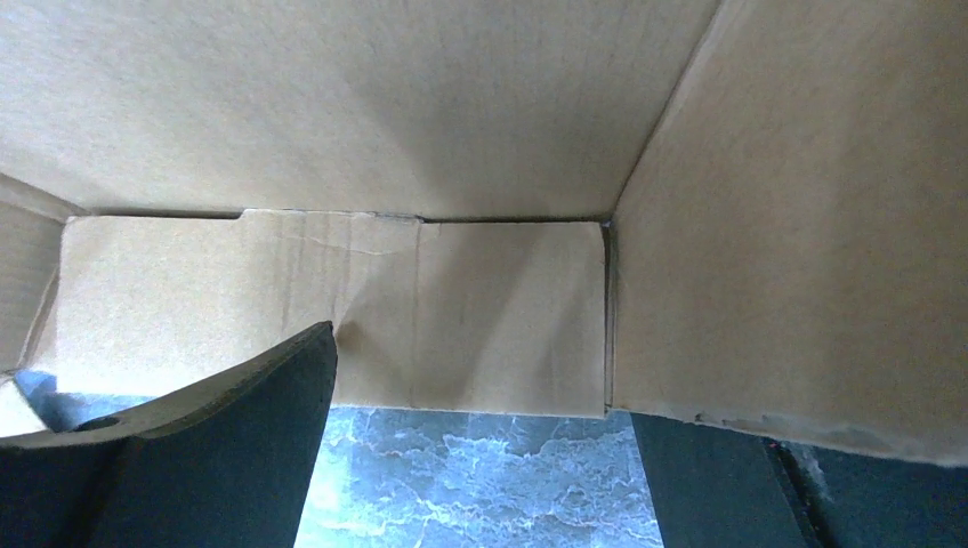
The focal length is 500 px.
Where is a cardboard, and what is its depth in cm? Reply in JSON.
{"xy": [461, 305], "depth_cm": 15.1}
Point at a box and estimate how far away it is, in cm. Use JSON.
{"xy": [606, 206], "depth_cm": 14.2}
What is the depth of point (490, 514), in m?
0.153
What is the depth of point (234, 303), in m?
0.158
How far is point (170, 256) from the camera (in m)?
0.161
